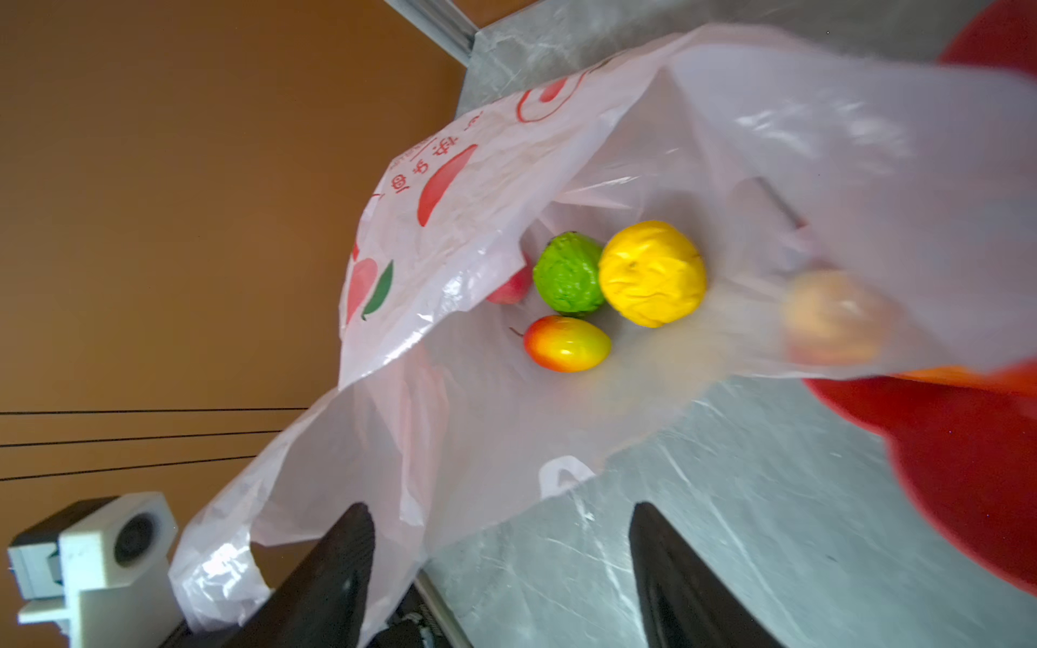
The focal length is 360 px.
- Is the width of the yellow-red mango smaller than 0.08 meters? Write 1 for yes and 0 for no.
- 1
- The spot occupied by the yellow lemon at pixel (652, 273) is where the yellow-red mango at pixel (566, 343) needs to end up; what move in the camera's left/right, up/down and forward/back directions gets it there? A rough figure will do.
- right by 0.05 meters / up by 0.05 meters / back by 0.05 meters
